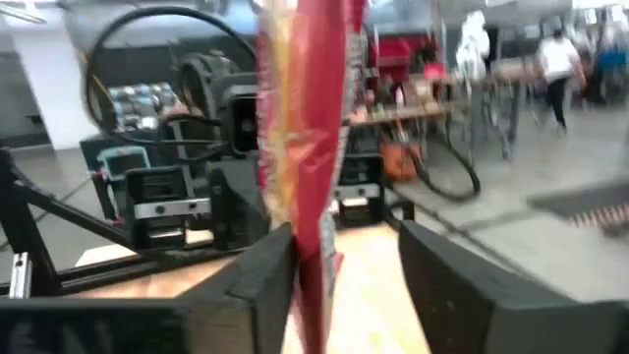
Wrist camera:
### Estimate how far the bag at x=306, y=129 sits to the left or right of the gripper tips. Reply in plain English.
The off-center distance of the bag at x=306, y=129 from the gripper centerline is 1.3 centimetres left.

